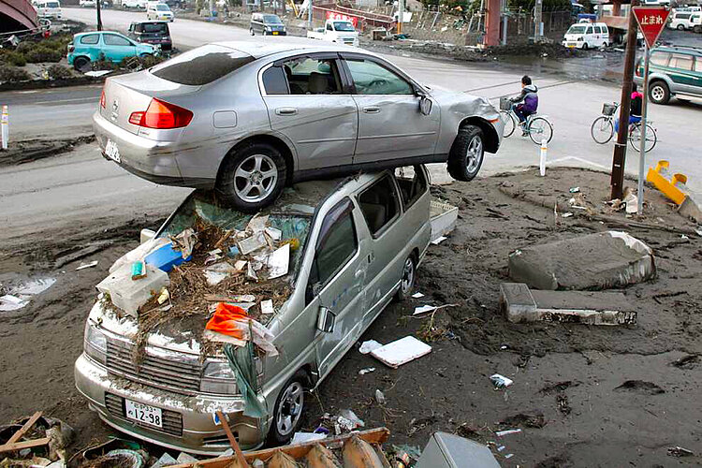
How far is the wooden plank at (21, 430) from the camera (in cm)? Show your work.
Edge pixels: (39, 411), (8, 445)
True size ≈ 34.1 cm
Size in the image = √((39 - 8)² + (445 - 411)²) = 46 px
Focal length ≈ 680 px
Distance from the camera = focal length · true size / size in the image = 680 · 34.1 / 46 = 504.1 cm
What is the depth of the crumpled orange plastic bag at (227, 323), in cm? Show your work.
Edge pixels: (205, 326), (246, 337)
True size ≈ 29.3 cm
Size in the image = √((246 - 205)² + (337 - 326)²) = 42 px
Distance from the camera = focal length · true size / size in the image = 680 · 29.3 / 42 = 474.4 cm
